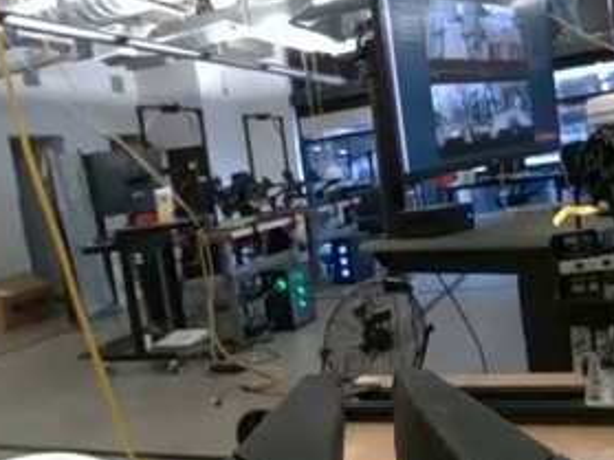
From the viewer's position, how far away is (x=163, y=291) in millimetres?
5055

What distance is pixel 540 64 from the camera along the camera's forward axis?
173.0 centimetres

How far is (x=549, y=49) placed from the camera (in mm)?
1775

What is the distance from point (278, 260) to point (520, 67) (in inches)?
143.60

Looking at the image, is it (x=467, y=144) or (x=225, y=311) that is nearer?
(x=467, y=144)

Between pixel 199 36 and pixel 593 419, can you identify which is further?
pixel 199 36

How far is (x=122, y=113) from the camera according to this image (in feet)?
19.609

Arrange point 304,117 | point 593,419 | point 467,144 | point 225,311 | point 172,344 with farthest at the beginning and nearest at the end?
point 304,117, point 225,311, point 172,344, point 467,144, point 593,419

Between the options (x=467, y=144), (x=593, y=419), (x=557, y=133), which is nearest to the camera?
(x=593, y=419)

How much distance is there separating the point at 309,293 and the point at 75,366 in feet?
5.662

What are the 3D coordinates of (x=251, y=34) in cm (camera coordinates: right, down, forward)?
(-44.0, -154.2, 570.6)

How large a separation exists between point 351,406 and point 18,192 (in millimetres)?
6416

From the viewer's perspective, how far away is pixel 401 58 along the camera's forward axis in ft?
4.300

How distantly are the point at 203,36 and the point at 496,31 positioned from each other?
450.7 cm

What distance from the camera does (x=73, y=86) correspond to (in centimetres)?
593.5

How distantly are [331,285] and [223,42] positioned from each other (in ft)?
7.003

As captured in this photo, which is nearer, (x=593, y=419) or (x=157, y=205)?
(x=593, y=419)

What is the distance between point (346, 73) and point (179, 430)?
3.391 meters

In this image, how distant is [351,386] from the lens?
0.889 meters

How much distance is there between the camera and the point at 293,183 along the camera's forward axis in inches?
218.44

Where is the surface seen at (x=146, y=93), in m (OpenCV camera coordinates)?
(-1.340, -1.129, 5.963)

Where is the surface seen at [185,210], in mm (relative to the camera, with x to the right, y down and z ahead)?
(-820, -129, 4818)

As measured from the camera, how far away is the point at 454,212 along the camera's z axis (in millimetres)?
1373
